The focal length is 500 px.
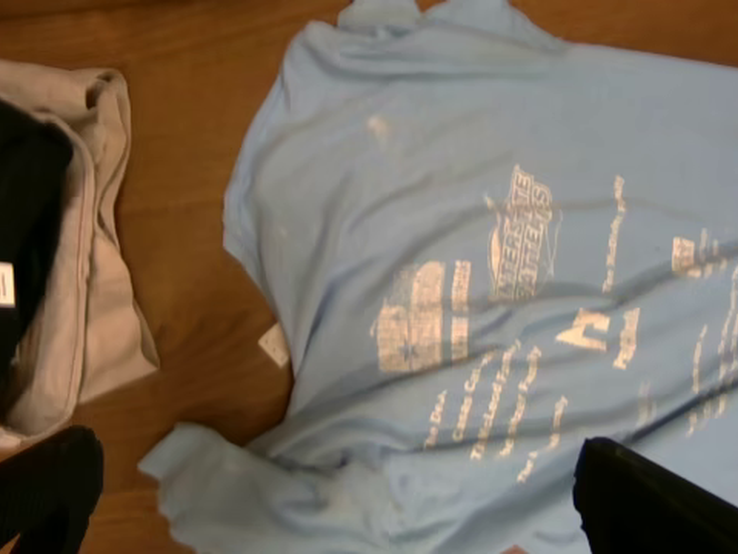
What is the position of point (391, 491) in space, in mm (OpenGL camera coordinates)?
(17, -165, -383)

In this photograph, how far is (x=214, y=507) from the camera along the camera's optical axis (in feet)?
1.167

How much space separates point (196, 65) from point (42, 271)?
0.648 feet

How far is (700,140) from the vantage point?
0.431 m

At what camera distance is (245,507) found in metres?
0.356

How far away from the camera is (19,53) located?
0.379m

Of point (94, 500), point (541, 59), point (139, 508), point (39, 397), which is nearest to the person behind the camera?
point (94, 500)

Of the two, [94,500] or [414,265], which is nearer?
[94,500]

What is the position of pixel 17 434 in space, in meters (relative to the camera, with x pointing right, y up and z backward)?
(-0.224, -0.100, -0.303)

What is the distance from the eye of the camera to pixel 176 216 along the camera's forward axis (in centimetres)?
38.3

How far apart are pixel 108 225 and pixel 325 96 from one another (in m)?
0.196

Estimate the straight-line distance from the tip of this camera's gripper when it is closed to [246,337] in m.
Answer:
0.300

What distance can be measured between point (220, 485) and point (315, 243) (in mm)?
192

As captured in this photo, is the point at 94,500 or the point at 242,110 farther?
the point at 242,110

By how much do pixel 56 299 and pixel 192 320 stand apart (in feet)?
0.315

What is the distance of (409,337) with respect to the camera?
39.4 cm

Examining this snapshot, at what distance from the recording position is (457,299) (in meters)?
0.400

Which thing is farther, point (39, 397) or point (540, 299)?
point (540, 299)

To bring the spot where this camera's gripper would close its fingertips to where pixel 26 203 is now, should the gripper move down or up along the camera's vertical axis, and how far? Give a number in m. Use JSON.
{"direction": "up", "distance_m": 0.077}

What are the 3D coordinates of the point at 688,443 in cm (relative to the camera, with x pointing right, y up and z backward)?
(25.5, -13.4, -41.0)

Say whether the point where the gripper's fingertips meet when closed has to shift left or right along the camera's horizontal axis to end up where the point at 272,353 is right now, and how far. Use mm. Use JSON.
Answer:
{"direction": "left", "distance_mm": 69}

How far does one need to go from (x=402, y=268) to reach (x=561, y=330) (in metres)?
0.137

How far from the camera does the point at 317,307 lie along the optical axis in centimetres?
38.8

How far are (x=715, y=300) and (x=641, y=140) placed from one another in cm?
14.5

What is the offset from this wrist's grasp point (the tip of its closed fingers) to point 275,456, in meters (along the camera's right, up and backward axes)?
(-0.063, -0.098, -0.270)

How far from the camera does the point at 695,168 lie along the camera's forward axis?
0.429 metres

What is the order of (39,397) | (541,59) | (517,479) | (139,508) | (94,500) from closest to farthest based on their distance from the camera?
(94,500) → (39,397) → (139,508) → (517,479) → (541,59)
